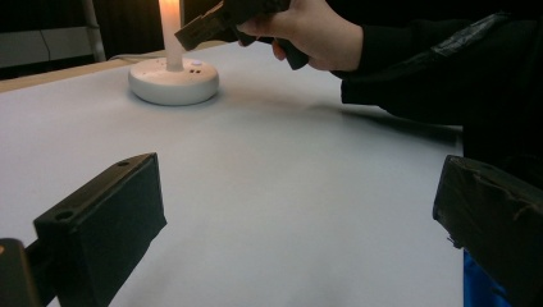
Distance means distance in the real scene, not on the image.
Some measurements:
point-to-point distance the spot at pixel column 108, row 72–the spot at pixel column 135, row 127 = 7.4 inches
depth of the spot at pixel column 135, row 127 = 11.9 inches
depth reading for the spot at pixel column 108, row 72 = 16.7 inches
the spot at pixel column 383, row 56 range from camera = 12.0 inches
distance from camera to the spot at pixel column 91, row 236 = 2.5 inches
